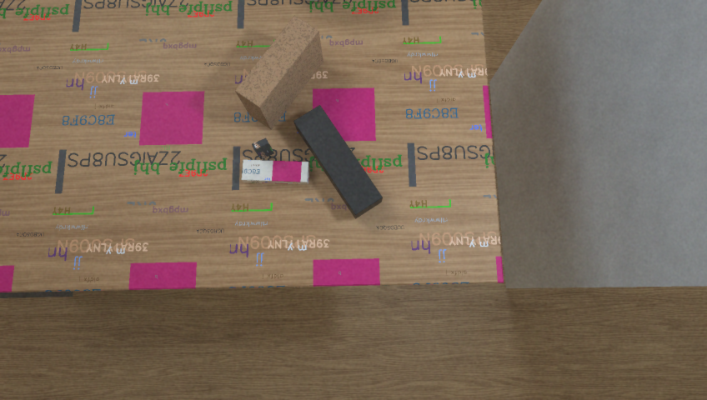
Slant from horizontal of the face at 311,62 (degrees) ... 90 deg
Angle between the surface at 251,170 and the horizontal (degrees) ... 0 deg
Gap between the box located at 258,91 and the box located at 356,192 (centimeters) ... 3.3 cm
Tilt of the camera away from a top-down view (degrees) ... 11 deg
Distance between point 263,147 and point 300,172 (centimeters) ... 6.7 cm
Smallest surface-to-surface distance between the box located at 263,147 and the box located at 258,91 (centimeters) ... 3.0 cm
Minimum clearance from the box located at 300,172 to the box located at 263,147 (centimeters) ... 0.6 cm
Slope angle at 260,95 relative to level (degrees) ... 1 deg
